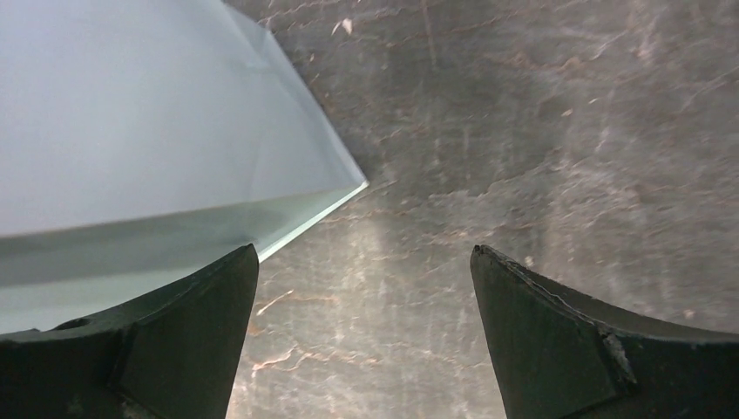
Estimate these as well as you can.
Is the point at [394, 314] nearer the camera than the point at [618, 30], or is it the reverse?
The point at [618, 30].

Is the point at [436, 312] nearer the camera than the point at [657, 340], or is it the reverse?
The point at [657, 340].

Is the point at [617, 388] nearer the camera than the point at [465, 92], or is it the reverse?
The point at [617, 388].

Depth to the point at [294, 293], please.
Roughly 9.4 inches.

From the point at [465, 92], how far is the point at [617, 388]?
Roughly 6.2 inches.

Give me the direct distance from the point at [657, 340] to the point at [436, 312].
Roughly 6.4 inches.

Measure the point at [618, 30] to the point at [394, 314], straight line.
Roughly 7.1 inches.

